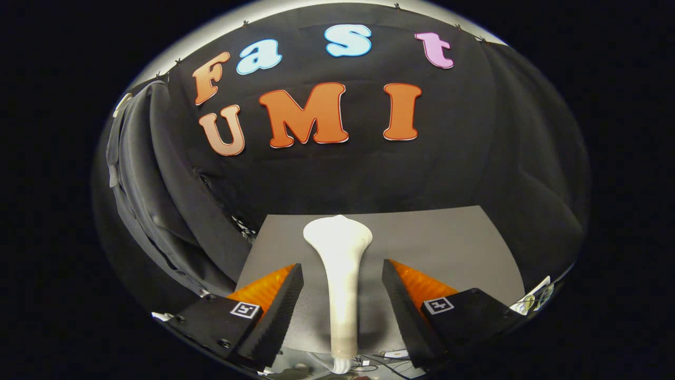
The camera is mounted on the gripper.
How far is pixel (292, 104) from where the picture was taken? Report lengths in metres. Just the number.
0.660

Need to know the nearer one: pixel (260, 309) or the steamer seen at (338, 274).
pixel (260, 309)

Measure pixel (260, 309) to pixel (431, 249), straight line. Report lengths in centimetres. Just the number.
32.6

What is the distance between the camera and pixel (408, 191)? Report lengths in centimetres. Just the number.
99.6

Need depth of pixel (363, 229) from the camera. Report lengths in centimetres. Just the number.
34.3

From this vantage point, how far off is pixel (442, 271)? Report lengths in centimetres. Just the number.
25.2

